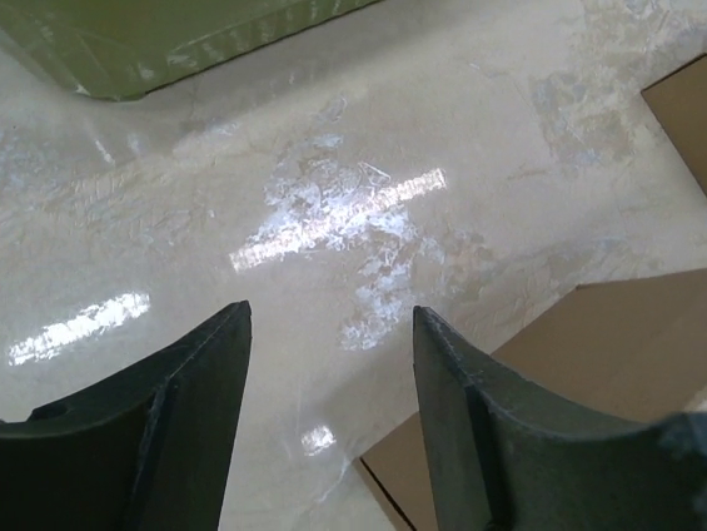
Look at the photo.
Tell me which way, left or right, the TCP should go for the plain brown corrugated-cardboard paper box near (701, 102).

For the plain brown corrugated-cardboard paper box near (701, 102), it's right.

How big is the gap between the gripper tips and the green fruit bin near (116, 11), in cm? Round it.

16 centimetres.

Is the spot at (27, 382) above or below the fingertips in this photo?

In the photo, the spot at (27, 382) is below the fingertips.

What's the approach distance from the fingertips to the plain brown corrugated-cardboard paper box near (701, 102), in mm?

Roughly 225 millimetres ahead of the tips.

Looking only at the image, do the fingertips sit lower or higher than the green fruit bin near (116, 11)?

The fingertips are lower in the image.

